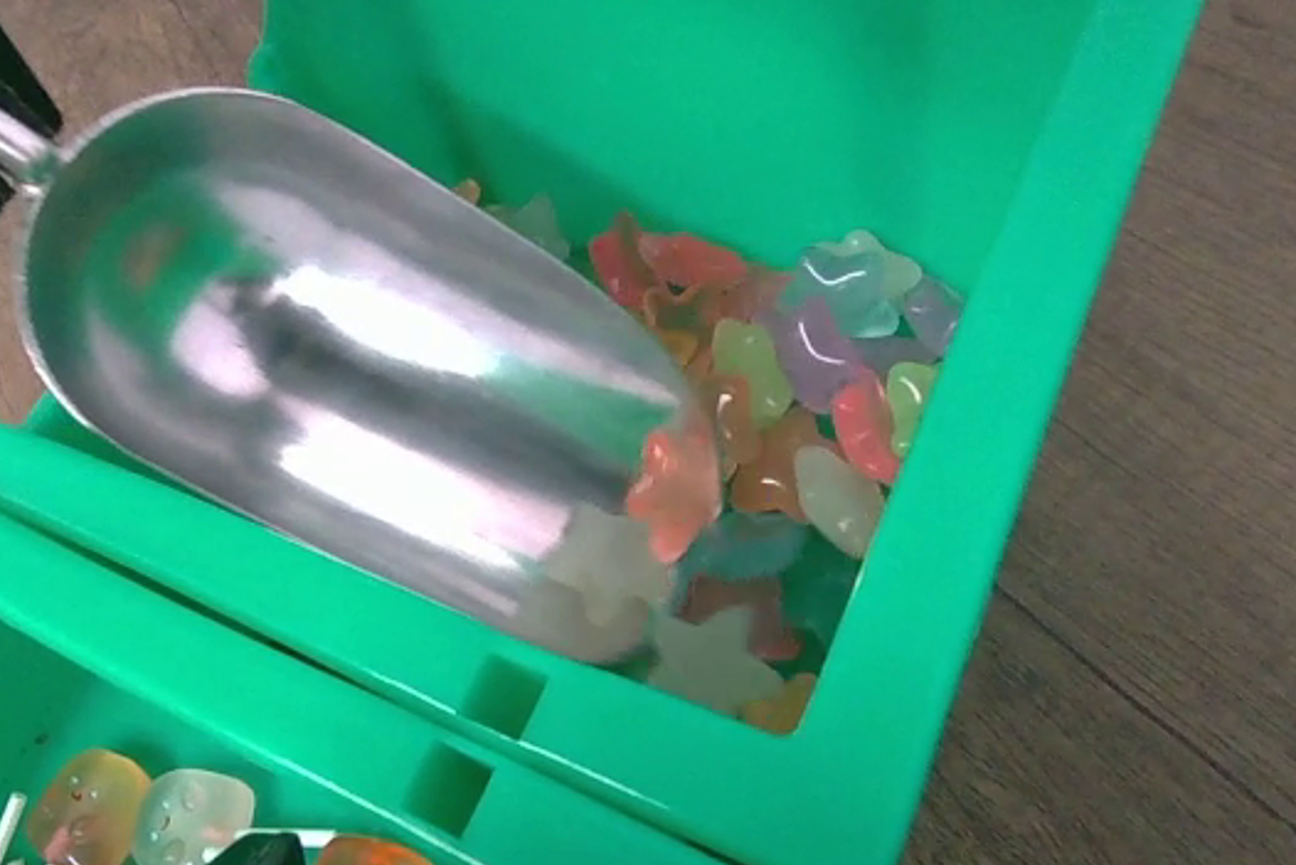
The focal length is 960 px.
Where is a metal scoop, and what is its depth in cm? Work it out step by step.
Pixel: (264, 306)
Edges: (126, 449), (295, 104)
Span in the image = √((295 - 126)² + (449 - 104)²) = 384 px
Actual span ≈ 5.5 cm
Distance from the camera = focal length · actual span / span in the image = 960 · 5.5 / 384 = 13.8 cm
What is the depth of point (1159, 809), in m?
0.135
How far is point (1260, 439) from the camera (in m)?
0.152
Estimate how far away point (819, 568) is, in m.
0.156
